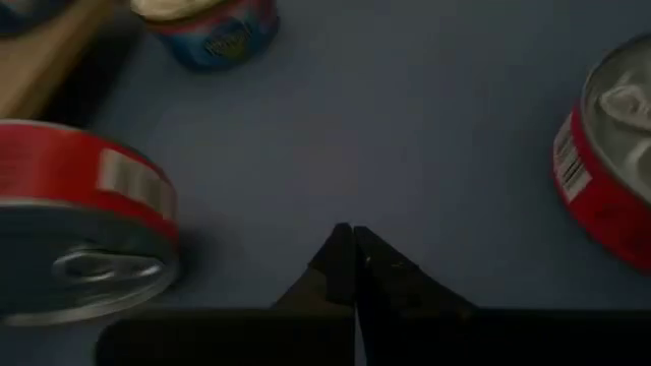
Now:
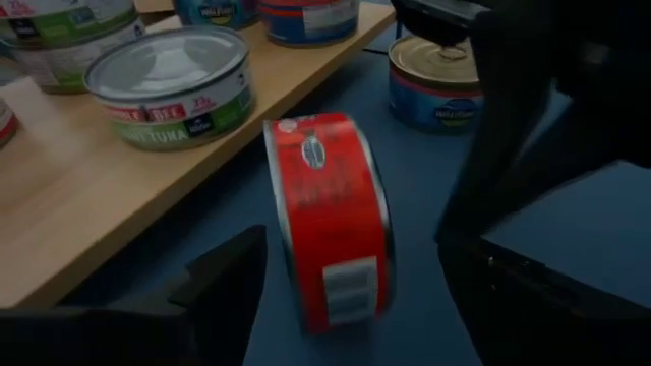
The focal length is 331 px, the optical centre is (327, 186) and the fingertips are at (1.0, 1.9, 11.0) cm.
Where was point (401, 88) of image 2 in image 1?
[168, 38]
